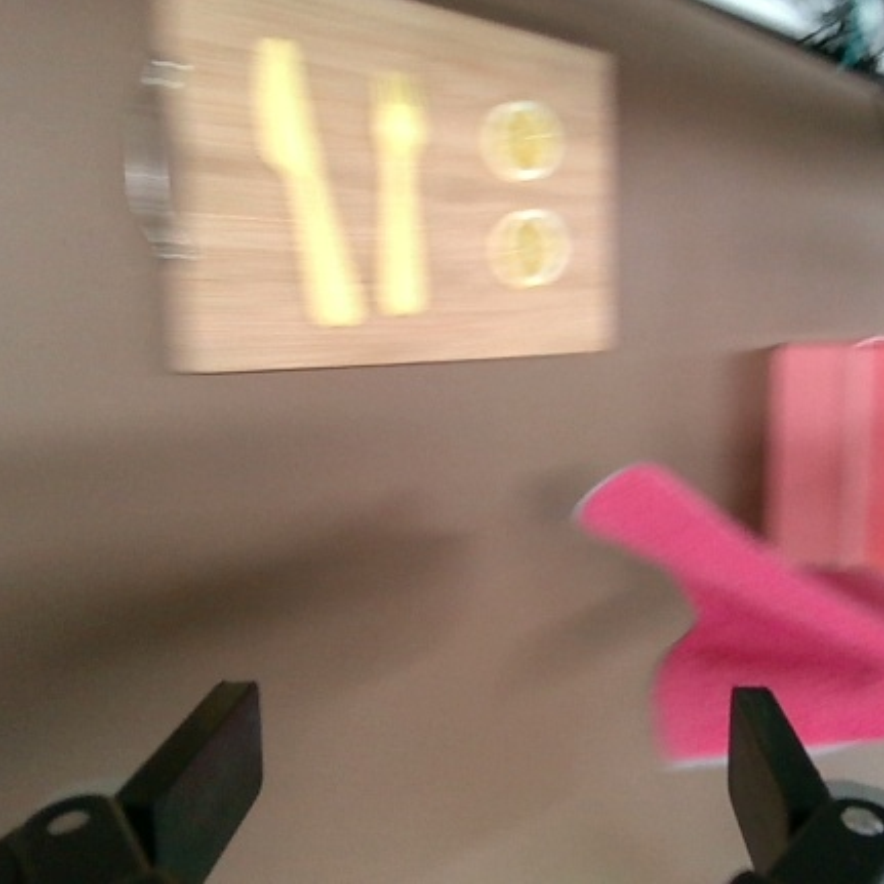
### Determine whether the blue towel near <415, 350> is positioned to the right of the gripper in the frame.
No blue towel in view, so I can't say.

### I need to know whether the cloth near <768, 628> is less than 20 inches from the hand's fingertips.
Yes.

